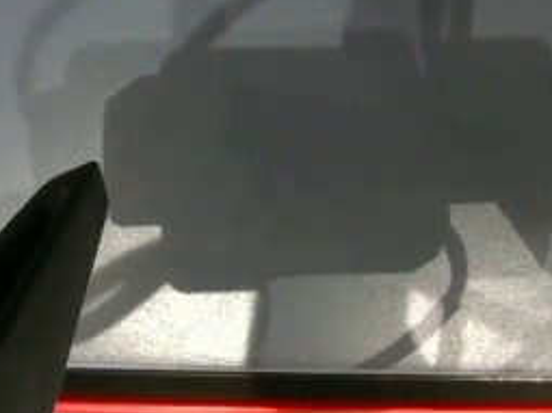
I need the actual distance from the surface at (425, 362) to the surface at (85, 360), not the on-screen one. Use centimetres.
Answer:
8.4 centimeters.
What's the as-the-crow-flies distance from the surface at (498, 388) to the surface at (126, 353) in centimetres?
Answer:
9.5 centimeters.
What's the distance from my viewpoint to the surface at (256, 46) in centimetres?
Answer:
16.5 centimeters.
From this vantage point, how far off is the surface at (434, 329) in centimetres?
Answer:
17.7 centimeters.
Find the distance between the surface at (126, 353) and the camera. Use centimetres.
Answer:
17.6 centimeters.
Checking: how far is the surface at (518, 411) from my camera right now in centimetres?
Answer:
17.9 centimeters.
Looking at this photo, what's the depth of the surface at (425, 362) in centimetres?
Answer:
17.9 centimeters.
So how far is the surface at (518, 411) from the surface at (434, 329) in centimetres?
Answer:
3.2 centimeters.
